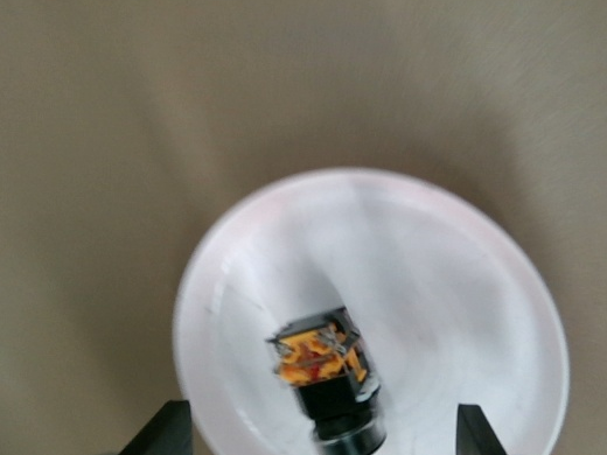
To be level with the orange switch near x=328, y=383, the gripper must still advance 0.029 meters.
